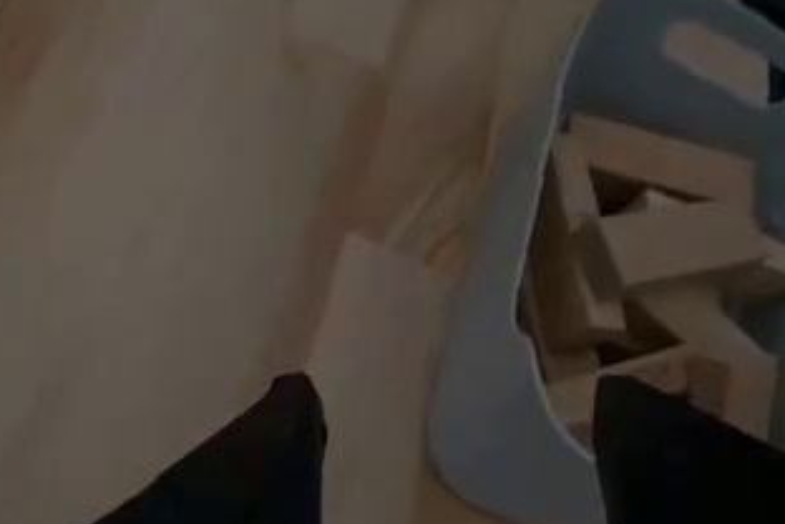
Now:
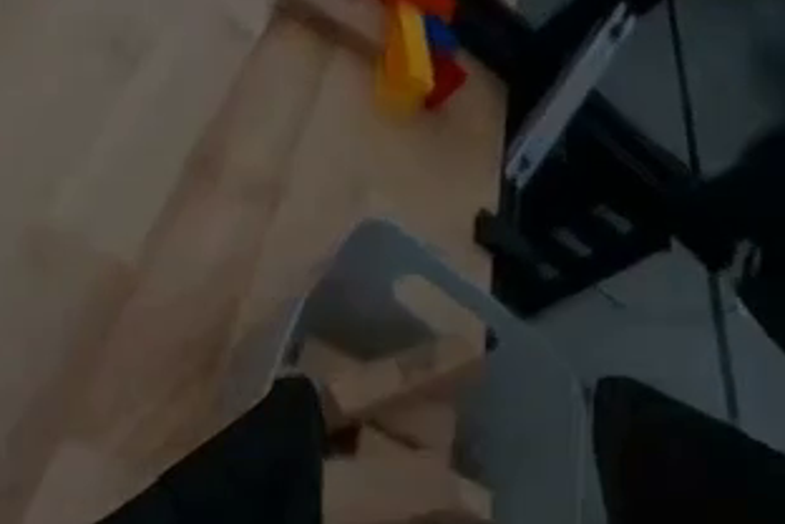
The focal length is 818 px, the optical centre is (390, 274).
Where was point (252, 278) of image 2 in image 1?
[504, 66]
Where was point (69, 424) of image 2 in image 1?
[350, 219]
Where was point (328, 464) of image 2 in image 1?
[613, 222]
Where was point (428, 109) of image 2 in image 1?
out of view
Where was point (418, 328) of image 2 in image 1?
[694, 87]
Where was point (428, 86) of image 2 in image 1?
out of view
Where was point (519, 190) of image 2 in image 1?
out of view
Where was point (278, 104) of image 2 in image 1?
out of view
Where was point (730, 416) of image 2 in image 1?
out of view
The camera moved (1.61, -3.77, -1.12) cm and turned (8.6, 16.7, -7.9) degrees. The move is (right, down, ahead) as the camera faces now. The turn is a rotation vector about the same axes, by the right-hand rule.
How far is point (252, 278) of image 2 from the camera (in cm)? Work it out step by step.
Match in image 1: (504, 66)
Lens distortion: small
Without the rotation = (504, 66) rotated by (-8.6, -16.7, 7.9) degrees = (283, 194)
Parallax in y = 194 - 278 = -84 px
Pixels from centre = 194 - 274 = -80 px
Depth = (focal length · move down - pixels from centre · move ahead) / parallax = (818 · (-3.77) - (-80) · (-1.12)) / (-84) = (-3083.86 - 89.6) / (-84) = -3173.46 / (-84) = 37.8 cm
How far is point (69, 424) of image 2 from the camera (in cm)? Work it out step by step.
Match in image 1: (350, 219)
Lens distortion: small
Without the rotation = (350, 219) rotated by (-8.6, -16.7, 7.9) degrees = (100, 320)
Parallax in y = 320 - 424 = -104 px
Pixels from centre = 320 - 274 = 46 px
Depth = (focal length · move down - pixels from centre · move ahead) / parallax = (818 · (-3.77) - 46 · (-1.12)) / (-104) = (-3083.86 - (-51.52)) / (-104) = -3032.34 / (-104) = 29.2 cm
